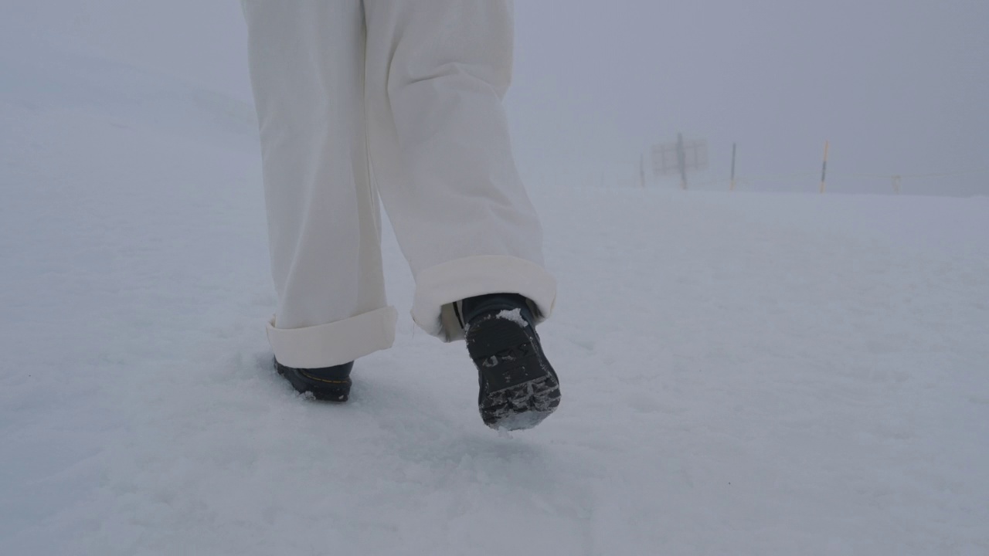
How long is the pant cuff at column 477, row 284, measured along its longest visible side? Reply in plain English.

In real life, the pant cuff at column 477, row 284 is about 20.0 cm long.

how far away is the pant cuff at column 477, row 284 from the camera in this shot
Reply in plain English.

The image puts the pant cuff at column 477, row 284 at a depth of 92.2 cm.

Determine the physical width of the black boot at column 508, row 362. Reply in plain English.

Measured across, the black boot at column 508, row 362 comes to 9.0 cm.

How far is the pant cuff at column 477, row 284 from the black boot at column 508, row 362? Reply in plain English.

Between the pant cuff at column 477, row 284 and the black boot at column 508, row 362, the distance is 11.8 cm.

